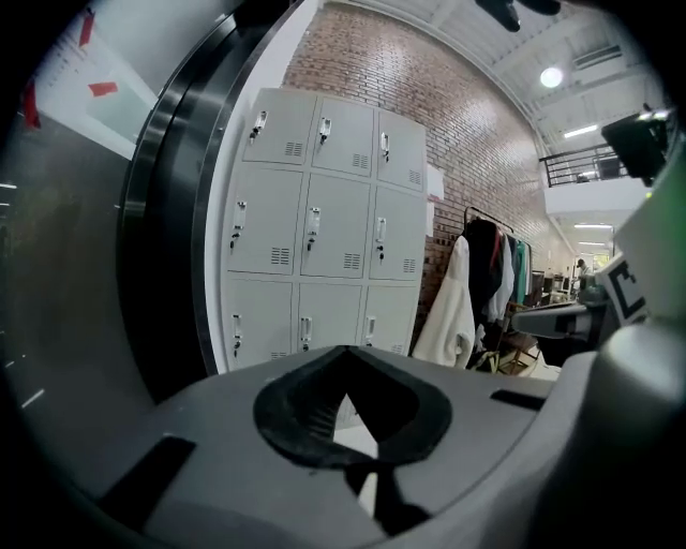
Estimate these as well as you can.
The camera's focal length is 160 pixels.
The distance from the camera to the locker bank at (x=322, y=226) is 0.62 metres.
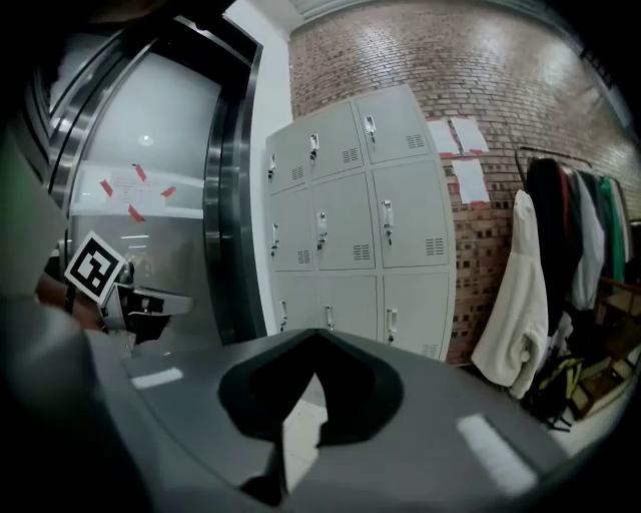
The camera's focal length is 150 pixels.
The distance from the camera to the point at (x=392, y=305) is 0.59 metres.
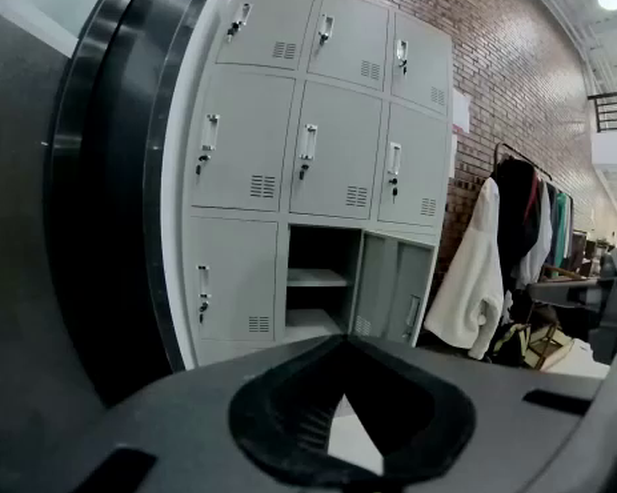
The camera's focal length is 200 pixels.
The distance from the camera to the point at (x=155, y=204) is 0.43 metres.
